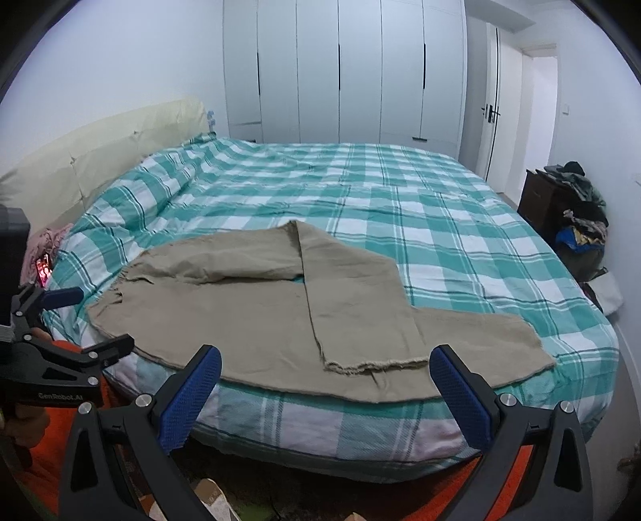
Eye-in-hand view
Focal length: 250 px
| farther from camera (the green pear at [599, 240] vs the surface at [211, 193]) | Not in view |
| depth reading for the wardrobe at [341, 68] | 162.6 cm |
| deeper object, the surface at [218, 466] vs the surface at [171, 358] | The surface at [218, 466] |
